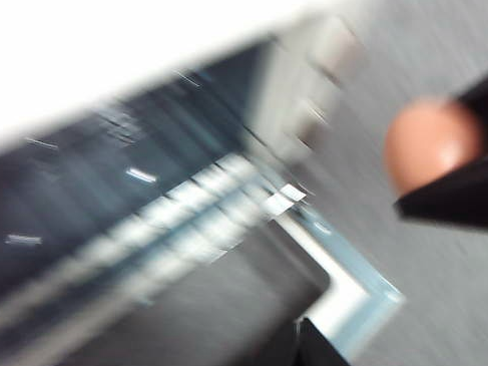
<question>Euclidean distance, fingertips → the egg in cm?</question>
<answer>around 7.7 cm</answer>
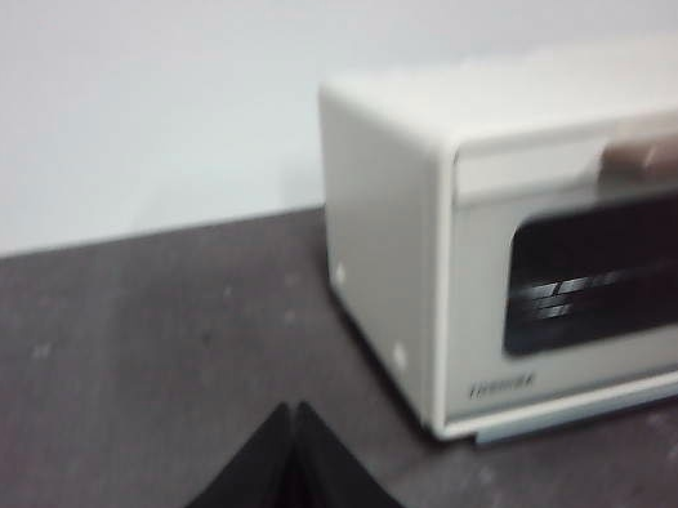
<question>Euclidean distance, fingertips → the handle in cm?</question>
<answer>around 21.6 cm</answer>
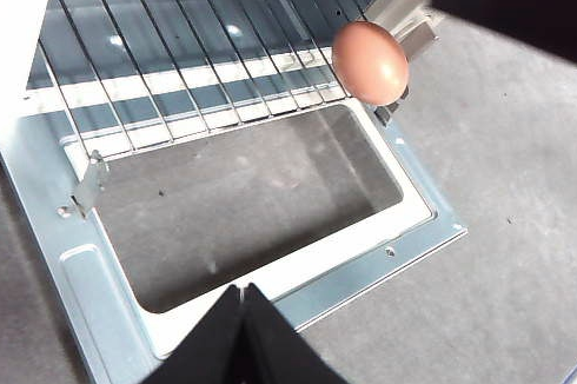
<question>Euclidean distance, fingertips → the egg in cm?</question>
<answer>around 22.9 cm</answer>
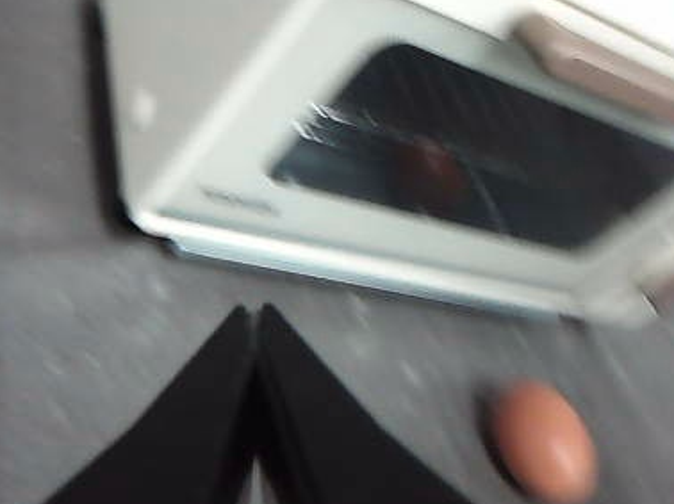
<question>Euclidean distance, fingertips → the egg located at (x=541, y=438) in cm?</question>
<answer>around 32.9 cm</answer>
